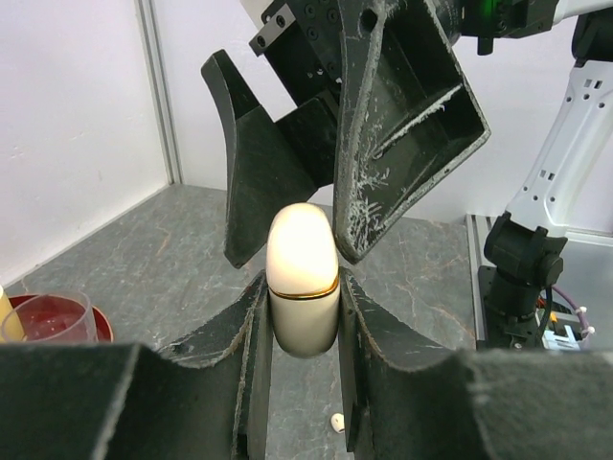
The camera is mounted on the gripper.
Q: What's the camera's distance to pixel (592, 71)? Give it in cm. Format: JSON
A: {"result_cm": 39.8}
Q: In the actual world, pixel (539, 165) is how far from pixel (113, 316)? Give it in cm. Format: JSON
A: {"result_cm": 60.2}
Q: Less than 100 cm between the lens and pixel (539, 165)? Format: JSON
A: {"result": true}
